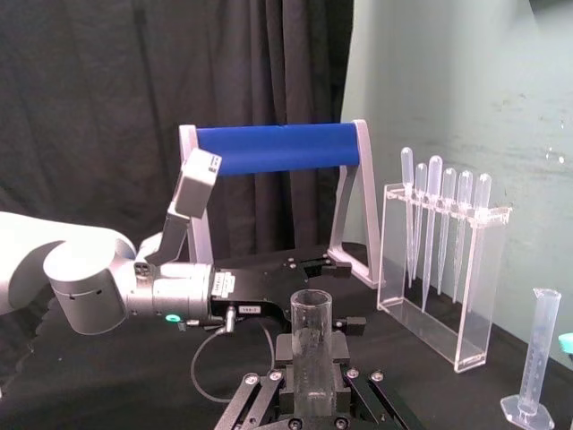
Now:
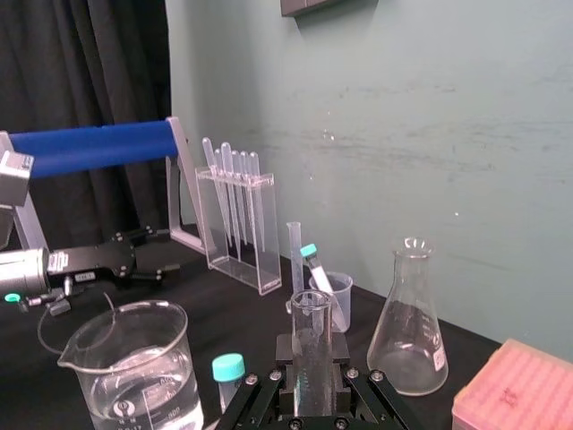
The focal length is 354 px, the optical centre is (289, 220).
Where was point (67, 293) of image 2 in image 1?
[229, 328]
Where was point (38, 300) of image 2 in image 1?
[197, 322]
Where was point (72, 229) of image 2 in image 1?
[230, 226]
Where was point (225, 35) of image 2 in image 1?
[417, 30]
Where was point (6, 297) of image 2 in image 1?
[167, 317]
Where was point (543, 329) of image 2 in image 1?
out of view
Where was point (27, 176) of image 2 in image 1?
[213, 181]
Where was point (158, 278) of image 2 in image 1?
[337, 331]
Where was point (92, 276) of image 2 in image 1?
[257, 310]
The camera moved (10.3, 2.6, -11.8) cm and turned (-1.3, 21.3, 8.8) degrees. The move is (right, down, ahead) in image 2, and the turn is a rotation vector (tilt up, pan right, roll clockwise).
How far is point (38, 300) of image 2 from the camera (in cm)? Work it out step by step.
Match in image 1: (197, 322)
Lens distortion: small
Corrected for the turn = (197, 322) rotated by (1.3, -21.3, -8.8) degrees = (56, 357)
Shift in y = 357 - 300 = 57 px
Pixels from centre = 357 - 220 = 137 px
Depth = (focal length * move down - pixels from centre * move ahead) / shift = (354 * 2.6 - 137 * (-11.8)) / 57 = (920.4 - (-1616.6)) / 57 = 2537 / 57 = 44.5 cm
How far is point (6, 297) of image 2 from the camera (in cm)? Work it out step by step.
Match in image 1: (167, 317)
Lens distortion: small
Corrected for the turn = (167, 317) rotated by (1.3, -21.3, -8.8) degrees = (13, 362)
Shift in y = 362 - 297 = 65 px
Pixels from centre = 362 - 220 = 142 px
Depth = (focal length * move down - pixels from centre * move ahead) / shift = (354 * 2.6 - 142 * (-11.8)) / 65 = (920.4 - (-1675.6)) / 65 = 2596 / 65 = 39.9 cm
